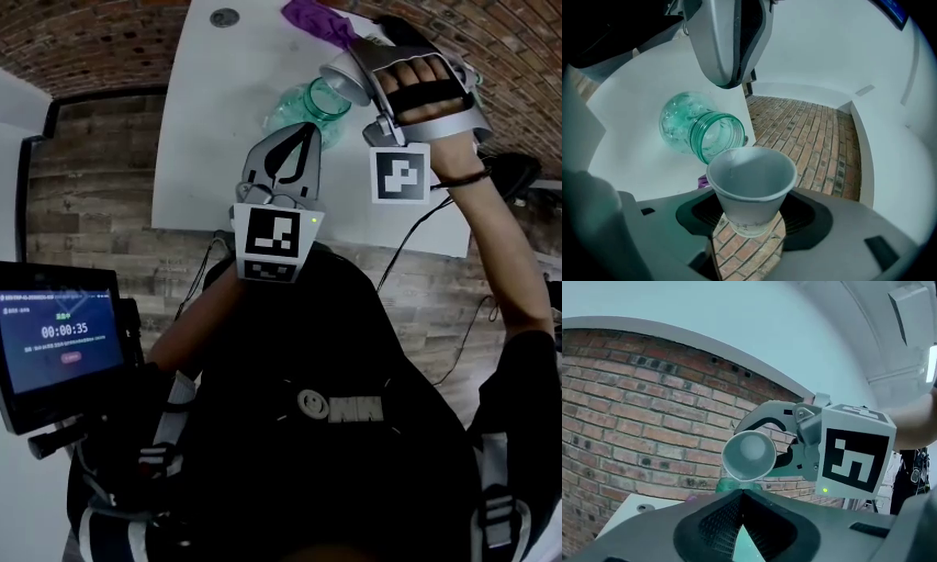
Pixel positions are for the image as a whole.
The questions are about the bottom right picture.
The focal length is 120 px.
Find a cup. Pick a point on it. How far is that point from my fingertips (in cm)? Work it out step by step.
Where the fingertips would meet: at (750, 487), depth: about 11.0 cm
Cup: at (747, 455), depth: about 18.7 cm
Ahead = object depth - fingertip depth = 18.7 - 11.0 = 7.7 cm
Right of the fingertips: about 0.1 cm
Down from the fingertips: about -1.7 cm
Distance = sqrt(ahead^2 + right^2 + down^2) = sqrt(7.7^2 + 0.1^2 + (-1.7)^2) = 7.9 cm
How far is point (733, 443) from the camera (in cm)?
17.2
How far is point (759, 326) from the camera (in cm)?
50.3
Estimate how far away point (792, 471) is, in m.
0.164
